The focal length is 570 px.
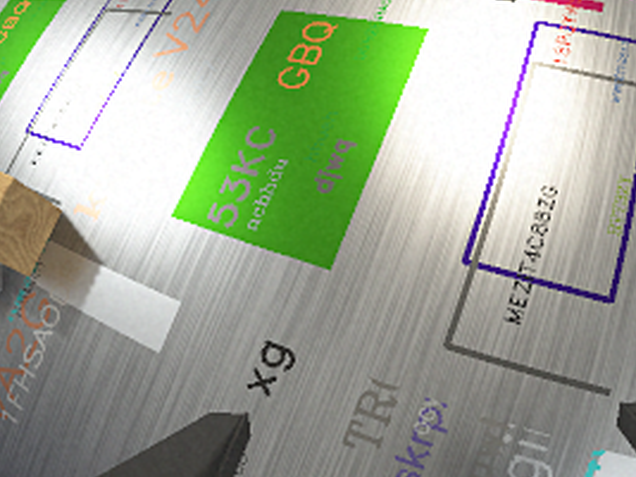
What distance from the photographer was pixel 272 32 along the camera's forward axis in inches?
12.14

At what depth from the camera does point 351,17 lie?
0.966ft

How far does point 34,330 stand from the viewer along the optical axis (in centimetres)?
28.6

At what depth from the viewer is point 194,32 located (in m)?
0.33

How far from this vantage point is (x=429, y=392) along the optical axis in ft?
0.70

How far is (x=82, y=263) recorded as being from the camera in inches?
11.44
